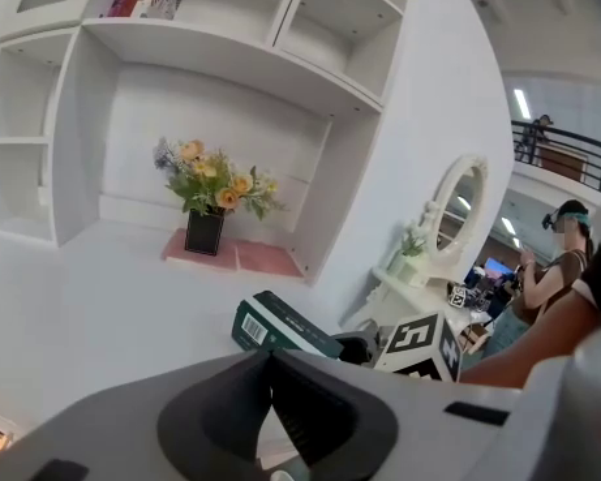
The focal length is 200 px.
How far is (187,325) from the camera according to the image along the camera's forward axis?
0.285 metres

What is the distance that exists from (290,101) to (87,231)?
2.399 ft

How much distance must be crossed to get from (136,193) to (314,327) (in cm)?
65.3

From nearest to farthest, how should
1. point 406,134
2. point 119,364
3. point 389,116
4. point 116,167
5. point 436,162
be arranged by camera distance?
point 119,364, point 116,167, point 389,116, point 406,134, point 436,162

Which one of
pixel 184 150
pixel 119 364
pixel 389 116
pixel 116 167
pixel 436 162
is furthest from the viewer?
pixel 436 162

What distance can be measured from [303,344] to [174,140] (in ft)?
2.109

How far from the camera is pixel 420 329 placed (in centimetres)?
18.2

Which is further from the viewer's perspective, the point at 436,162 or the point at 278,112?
the point at 436,162

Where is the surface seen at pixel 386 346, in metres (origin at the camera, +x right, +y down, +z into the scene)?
(0.097, 0.112, 0.192)

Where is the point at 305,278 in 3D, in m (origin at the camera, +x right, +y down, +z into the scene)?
(0.017, 0.116, 0.599)

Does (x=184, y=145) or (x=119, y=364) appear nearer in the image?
(x=119, y=364)

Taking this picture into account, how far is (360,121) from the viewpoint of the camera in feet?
1.690

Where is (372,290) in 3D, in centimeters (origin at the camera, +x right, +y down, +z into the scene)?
(42.5, 28.3, 111.8)

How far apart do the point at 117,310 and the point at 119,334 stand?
2.12 inches

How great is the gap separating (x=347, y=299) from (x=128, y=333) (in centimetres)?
102.1

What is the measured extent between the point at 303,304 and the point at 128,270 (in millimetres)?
423

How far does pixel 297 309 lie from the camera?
1.476 feet

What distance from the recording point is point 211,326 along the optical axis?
1.001 feet

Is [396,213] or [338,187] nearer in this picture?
[338,187]

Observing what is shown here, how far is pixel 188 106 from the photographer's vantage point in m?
0.473

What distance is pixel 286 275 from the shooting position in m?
0.565

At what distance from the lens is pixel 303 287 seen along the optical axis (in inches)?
21.81

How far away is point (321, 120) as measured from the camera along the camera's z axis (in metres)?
0.640
